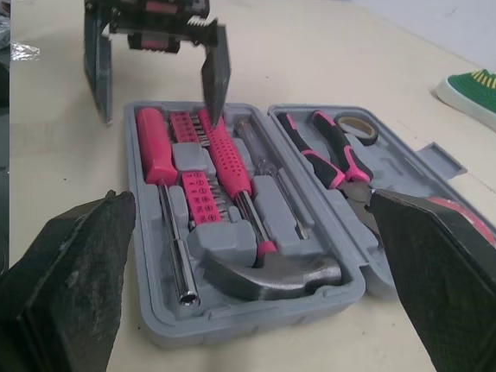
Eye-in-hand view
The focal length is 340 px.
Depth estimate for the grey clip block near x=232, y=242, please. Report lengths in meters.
0.196 m
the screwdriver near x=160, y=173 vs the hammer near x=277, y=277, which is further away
the screwdriver
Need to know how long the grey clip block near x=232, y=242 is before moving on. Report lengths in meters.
0.039 m
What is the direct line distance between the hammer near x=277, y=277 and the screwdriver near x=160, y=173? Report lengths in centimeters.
10.1 cm
